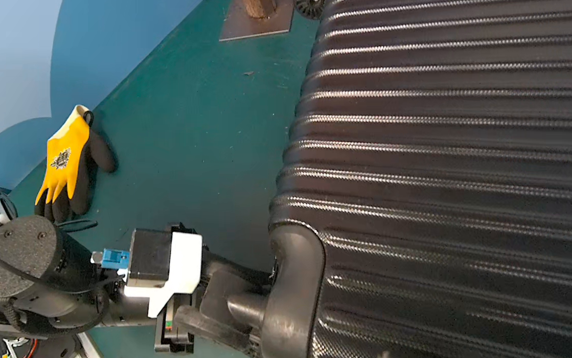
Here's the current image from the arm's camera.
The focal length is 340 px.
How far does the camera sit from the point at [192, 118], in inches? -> 23.7in
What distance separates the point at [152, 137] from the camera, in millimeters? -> 597mm
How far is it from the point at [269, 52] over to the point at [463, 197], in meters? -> 0.525m
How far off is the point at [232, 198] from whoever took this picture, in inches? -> 19.4in
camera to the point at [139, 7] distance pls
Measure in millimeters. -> 706mm
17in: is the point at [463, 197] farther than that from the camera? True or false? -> False
